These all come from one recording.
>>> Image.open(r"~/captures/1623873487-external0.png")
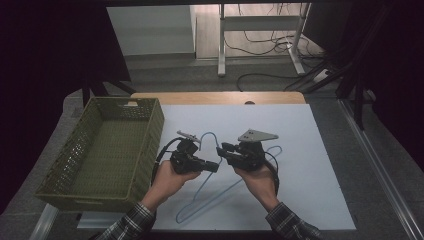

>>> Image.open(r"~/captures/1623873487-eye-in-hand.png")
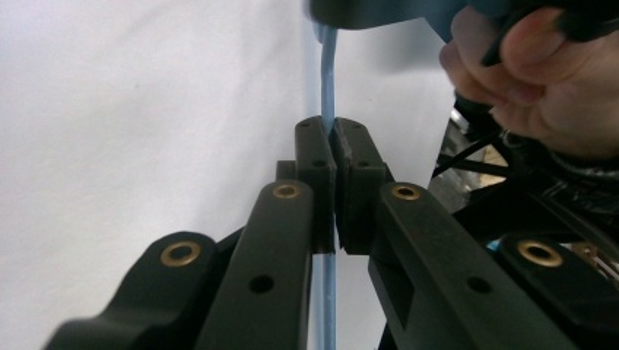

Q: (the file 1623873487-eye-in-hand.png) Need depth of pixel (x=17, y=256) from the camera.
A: 0.137 m
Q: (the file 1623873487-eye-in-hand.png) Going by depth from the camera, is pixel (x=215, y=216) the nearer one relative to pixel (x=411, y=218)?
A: No
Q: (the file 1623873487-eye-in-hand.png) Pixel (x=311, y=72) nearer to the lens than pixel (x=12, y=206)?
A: No
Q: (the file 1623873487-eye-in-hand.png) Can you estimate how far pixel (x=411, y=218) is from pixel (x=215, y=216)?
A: 0.145 m
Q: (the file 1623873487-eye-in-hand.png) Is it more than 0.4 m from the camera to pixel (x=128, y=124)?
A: No
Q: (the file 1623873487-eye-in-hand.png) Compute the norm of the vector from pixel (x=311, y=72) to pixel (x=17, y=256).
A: 0.228 m
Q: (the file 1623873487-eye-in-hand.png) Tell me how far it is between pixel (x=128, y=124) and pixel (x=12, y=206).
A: 0.065 m
